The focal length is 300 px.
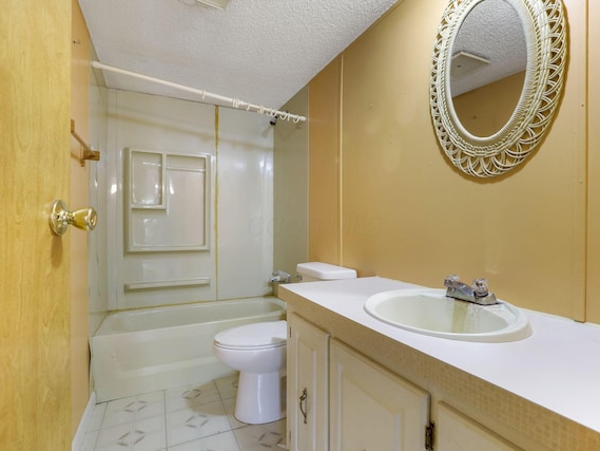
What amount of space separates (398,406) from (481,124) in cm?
96

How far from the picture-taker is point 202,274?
272cm

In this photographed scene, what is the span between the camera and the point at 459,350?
63 centimetres

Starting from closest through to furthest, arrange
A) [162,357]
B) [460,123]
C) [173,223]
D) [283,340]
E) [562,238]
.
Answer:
1. [562,238]
2. [460,123]
3. [283,340]
4. [162,357]
5. [173,223]

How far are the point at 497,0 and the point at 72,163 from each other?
1.86 meters

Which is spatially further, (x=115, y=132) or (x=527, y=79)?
(x=115, y=132)

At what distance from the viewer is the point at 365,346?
82 centimetres

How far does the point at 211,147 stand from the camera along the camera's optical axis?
2.76 metres

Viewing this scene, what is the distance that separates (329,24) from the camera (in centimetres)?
160

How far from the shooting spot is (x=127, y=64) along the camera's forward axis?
6.87ft

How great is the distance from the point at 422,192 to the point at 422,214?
10cm

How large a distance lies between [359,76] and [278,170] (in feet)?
4.29

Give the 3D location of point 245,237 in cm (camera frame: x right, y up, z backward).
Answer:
(-51, -11, -290)

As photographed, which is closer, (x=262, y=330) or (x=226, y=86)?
(x=262, y=330)

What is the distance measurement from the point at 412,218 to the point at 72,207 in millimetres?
1572

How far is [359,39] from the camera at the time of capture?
5.53 ft

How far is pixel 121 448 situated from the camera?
152 cm

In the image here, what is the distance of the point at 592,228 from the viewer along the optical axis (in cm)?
77

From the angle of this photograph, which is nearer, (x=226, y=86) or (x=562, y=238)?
(x=562, y=238)

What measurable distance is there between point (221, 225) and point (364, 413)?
224 cm

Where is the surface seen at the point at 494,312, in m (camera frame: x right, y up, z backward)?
(0.57, -0.25, -0.86)

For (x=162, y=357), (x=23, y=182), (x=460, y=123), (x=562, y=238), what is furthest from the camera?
(x=162, y=357)

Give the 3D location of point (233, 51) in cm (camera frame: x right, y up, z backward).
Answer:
(-40, 106, -187)
